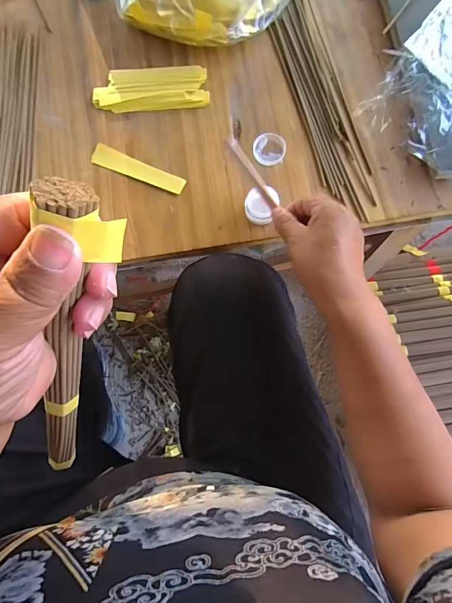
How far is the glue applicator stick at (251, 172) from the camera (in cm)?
36.7
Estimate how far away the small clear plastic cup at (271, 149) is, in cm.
42.2
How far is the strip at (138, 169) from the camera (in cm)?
42.2
